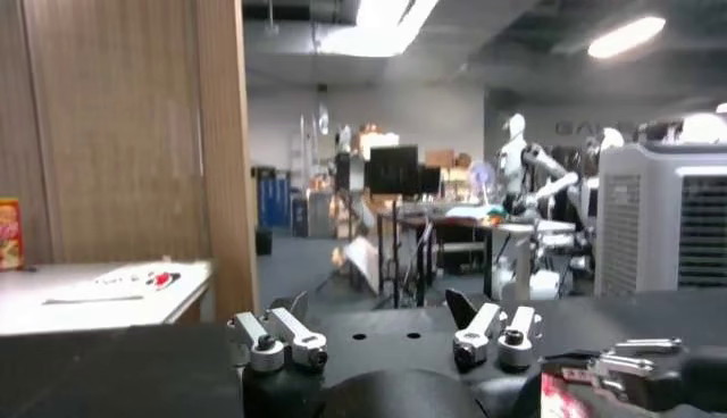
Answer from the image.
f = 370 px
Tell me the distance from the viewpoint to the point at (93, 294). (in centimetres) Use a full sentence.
Along the camera's viewing axis, the point at (93, 294) is 80 centimetres out.
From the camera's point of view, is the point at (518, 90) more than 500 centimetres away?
Yes.
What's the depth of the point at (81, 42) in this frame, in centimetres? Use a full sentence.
In this image, the depth of the point at (81, 42) is roughly 120 centimetres.
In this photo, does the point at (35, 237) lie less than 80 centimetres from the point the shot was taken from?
No.
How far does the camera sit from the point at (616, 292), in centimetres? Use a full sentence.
Seen from the camera, the point at (616, 292) lies at a depth of 143 centimetres.
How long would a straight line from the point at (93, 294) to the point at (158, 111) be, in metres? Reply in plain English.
Straight-line distance, the point at (93, 294) to the point at (158, 111): 0.75 metres.
